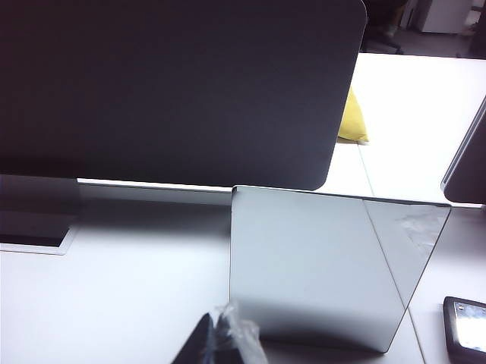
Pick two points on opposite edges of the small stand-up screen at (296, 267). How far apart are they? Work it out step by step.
Real span: about 19.0 cm
Edges: (230, 262), (419, 279)
Span in pixels = sqrt((419 - 230)^2 + (279 - 262)^2) = 190 px
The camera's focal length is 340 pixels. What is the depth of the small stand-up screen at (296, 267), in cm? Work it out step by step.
Distance from the camera = focal length * real span / span in pixels = 340 * 19.0 / 190 = 34.0 cm
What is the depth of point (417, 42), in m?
3.032
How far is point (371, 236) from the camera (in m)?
0.320
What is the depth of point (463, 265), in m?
0.533
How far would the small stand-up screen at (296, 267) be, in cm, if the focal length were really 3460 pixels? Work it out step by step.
Distance from the camera = focal length * real span / span in pixels = 3460 * 19.0 / 190 = 346.0 cm
